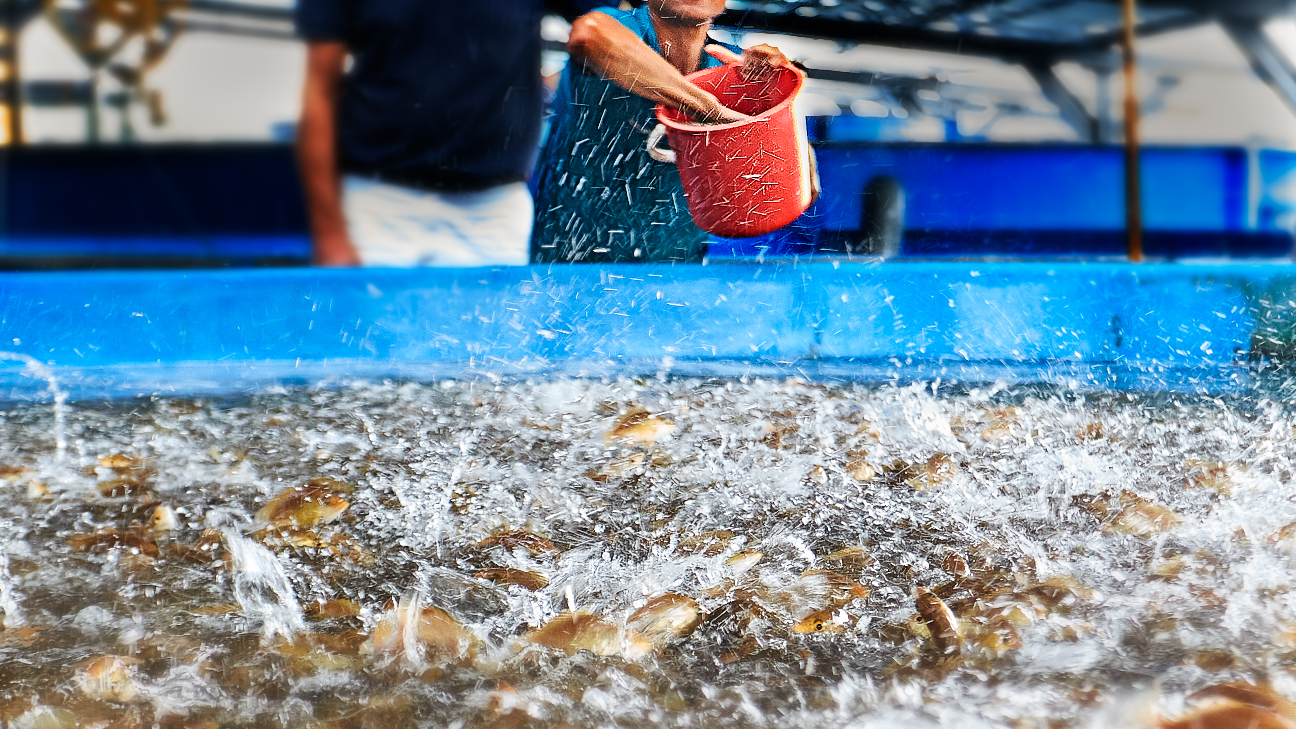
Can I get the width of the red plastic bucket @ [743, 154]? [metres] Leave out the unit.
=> 0.27
